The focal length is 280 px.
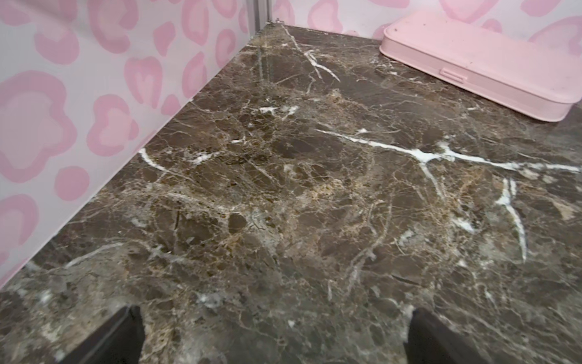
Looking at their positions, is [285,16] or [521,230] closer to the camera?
[521,230]

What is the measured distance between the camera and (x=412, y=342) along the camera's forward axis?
99mm

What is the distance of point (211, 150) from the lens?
0.879 ft

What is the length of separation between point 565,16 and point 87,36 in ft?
1.677

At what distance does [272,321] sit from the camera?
0.179 m

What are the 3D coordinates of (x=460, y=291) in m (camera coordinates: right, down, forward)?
(0.109, 0.066, 0.190)

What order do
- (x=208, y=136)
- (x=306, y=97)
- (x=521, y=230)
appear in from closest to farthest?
(x=521, y=230) < (x=208, y=136) < (x=306, y=97)

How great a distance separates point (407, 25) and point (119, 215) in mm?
387

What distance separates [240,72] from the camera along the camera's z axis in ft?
1.154

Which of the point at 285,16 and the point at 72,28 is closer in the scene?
the point at 72,28

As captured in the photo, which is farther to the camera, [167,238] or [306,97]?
[306,97]

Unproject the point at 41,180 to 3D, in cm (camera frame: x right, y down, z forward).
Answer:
(-22.9, -0.1, 23.8)

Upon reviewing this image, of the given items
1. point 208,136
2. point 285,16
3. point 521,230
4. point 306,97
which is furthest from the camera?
point 285,16

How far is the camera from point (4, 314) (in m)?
0.178

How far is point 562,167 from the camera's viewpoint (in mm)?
253

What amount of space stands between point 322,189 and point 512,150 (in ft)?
0.591

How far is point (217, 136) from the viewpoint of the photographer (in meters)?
0.280

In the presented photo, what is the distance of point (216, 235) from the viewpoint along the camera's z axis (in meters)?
0.213

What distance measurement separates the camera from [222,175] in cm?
24.9

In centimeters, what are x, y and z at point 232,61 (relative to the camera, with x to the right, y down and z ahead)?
(-8.1, -15.6, 36.8)

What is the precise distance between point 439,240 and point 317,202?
0.300ft

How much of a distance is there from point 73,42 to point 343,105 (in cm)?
26.6

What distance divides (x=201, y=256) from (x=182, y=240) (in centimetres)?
2.1
